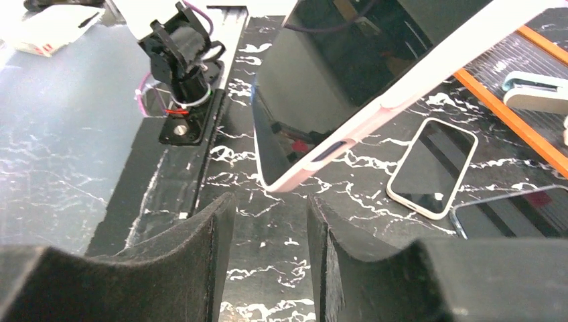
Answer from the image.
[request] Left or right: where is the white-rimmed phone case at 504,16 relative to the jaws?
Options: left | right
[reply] right
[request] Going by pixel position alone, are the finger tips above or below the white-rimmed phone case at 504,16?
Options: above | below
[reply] below
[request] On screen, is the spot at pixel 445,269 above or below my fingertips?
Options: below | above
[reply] below
